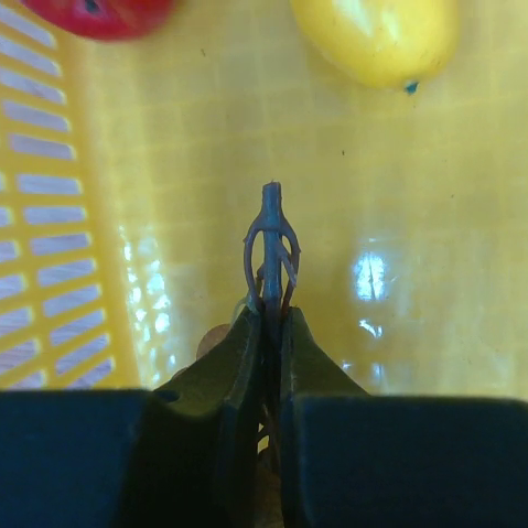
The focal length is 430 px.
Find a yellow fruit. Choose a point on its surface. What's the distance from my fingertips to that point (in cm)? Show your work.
Where the fingertips would meet: at (274, 318), depth: about 14.9 cm
Yellow fruit: at (376, 39), depth: about 17.3 cm
Forward = object depth - fingertip depth = 17.3 - 14.9 = 2.4 cm
Right of the fingertips: about 4.0 cm
Down from the fingertips: about -11.0 cm
Distance = sqrt(forward^2 + right^2 + down^2) = sqrt(2.4^2 + 4.0^2 + (-11.0)^2) = 11.9 cm
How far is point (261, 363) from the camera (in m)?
0.10
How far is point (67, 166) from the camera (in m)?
0.22
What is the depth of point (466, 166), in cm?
22.1
